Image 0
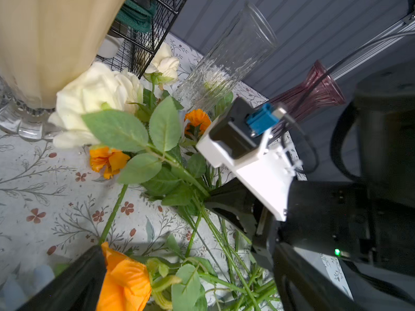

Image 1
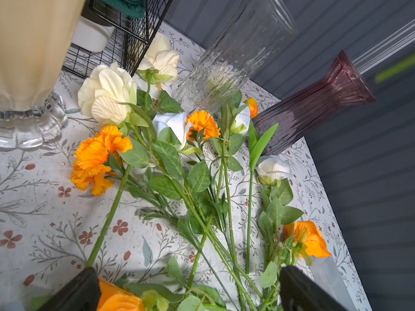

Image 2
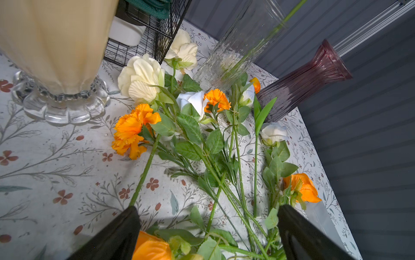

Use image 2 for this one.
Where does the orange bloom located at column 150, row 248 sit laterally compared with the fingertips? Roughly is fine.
Best guess: 5 cm left.
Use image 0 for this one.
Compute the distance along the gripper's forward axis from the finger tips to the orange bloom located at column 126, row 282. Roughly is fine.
Roughly 2 cm.
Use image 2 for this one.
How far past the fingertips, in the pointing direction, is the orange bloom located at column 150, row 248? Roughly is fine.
Close to 1 cm.
